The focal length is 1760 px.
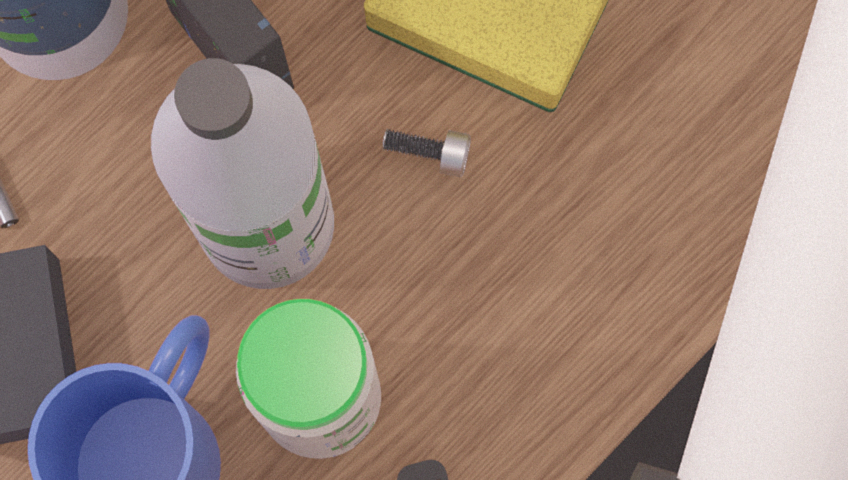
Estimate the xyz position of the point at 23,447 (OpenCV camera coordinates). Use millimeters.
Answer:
(-201, 104, 885)

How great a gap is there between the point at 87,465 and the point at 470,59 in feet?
0.921

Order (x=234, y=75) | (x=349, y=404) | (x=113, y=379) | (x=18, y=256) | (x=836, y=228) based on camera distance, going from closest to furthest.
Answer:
(x=836, y=228), (x=234, y=75), (x=349, y=404), (x=113, y=379), (x=18, y=256)

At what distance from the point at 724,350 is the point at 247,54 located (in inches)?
16.21

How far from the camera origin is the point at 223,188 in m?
0.738

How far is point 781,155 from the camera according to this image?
0.479 m

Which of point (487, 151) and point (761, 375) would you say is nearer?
point (761, 375)

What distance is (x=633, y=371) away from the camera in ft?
2.920

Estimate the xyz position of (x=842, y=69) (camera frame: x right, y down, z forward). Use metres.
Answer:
(0.110, -0.045, 0.463)

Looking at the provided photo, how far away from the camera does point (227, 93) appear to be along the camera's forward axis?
69.6 centimetres

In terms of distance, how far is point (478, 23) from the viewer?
35.31 inches

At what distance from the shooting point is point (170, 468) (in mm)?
878

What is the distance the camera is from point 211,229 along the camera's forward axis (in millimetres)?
780

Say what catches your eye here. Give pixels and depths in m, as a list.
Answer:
- bottle (245, 172): 0.732 m
- jar (309, 378): 0.771 m

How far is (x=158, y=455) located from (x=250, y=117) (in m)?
0.234

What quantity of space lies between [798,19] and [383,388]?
293 mm

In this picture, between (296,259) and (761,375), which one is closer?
(761,375)

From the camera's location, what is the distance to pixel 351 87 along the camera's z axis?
3.036 feet
